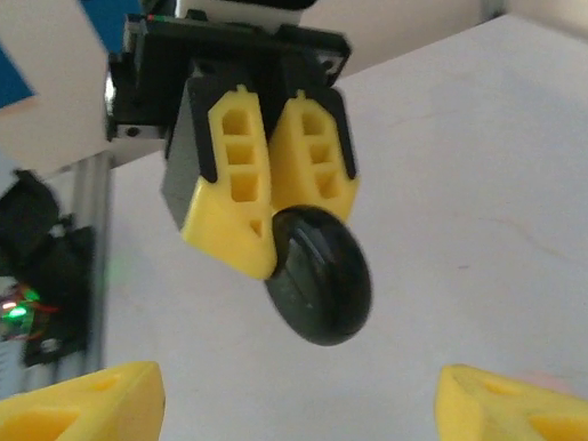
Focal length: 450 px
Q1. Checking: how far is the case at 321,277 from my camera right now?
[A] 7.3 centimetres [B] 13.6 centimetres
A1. B

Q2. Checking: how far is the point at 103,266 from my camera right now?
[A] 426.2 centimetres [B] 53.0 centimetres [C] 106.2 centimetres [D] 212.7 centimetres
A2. B

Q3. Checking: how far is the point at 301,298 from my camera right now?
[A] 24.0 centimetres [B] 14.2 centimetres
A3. B

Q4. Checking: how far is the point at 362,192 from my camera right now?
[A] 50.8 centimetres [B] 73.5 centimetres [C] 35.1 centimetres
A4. A

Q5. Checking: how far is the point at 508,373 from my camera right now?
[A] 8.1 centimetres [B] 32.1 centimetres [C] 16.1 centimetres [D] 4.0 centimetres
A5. B

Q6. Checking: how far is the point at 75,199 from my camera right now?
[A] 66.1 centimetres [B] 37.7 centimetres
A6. A

